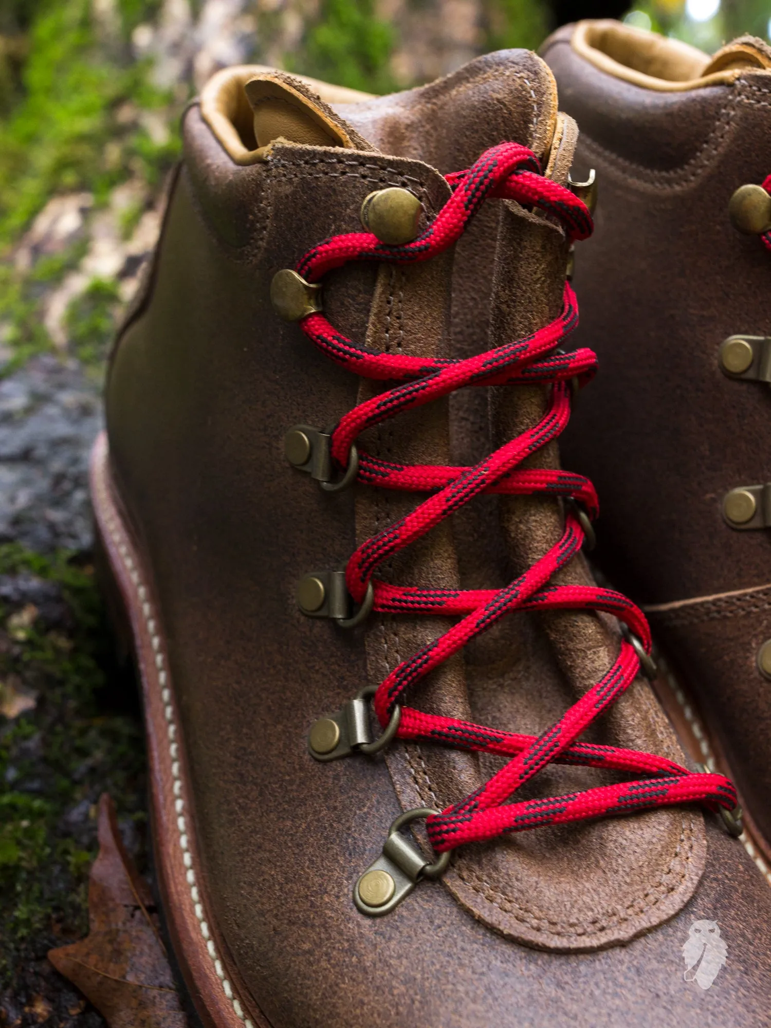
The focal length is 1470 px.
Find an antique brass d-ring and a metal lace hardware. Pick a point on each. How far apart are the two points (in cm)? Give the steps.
Antique brass d-ring: at (415, 816), depth ≈ 34.7 cm
Metal lace hardware: at (397, 868), depth ≈ 34.4 cm
Difference in the image plane ≈ 1.3 cm
Depth difference = 34.7 − 34.4 = 0.3 cm
Straight-line distance = √(difference in the image plane² + depth difference²) = √(1.3² + 0.3²) = 1.3 cm
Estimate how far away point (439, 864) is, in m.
0.34
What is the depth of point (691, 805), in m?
0.36
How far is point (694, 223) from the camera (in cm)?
42.2
